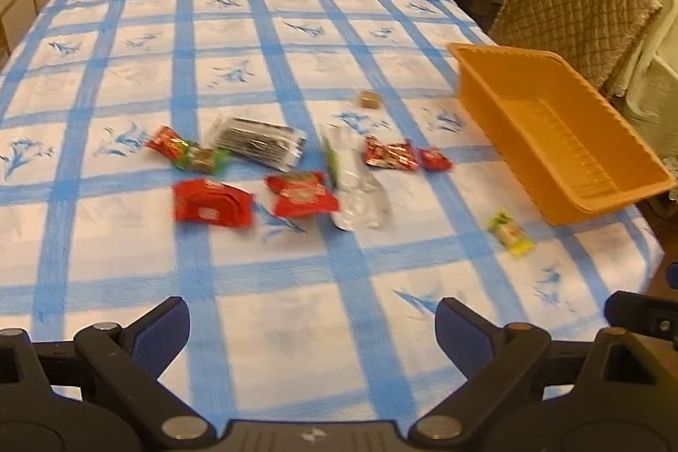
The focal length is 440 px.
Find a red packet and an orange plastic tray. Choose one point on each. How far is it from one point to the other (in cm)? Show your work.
Red packet: pixel (202, 200), depth ~ 33.7 cm
Orange plastic tray: pixel (578, 158), depth ~ 48.8 cm
Offset in the image plane ~ 43.6 cm
Depth offset = 48.8 - 33.7 = 15.1 cm
Straight-line distance = sqrt(offset in the image plane**2 + depth offset**2) = sqrt(43.6**2 + 15.1**2) = 46.1 cm
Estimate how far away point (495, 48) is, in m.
0.515
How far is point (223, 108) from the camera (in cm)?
45.7
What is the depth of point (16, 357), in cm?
7.2
